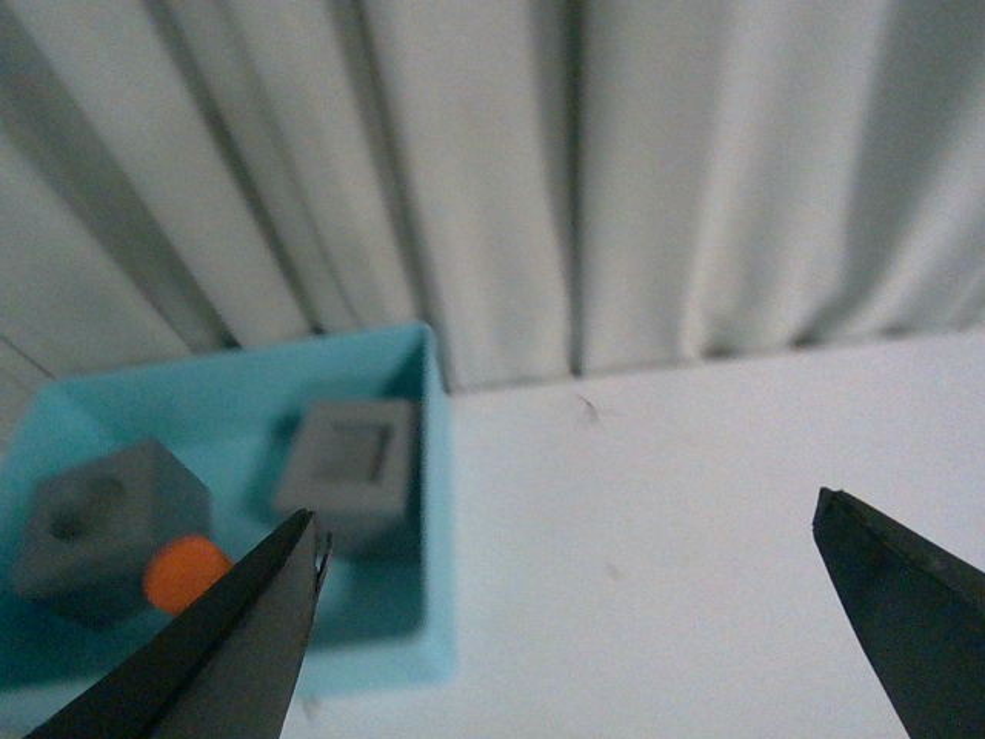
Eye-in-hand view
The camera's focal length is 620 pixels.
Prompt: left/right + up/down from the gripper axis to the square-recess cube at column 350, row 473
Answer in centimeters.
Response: left 10.3, then down 18.7

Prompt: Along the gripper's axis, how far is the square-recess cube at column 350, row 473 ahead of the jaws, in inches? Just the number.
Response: 9.5

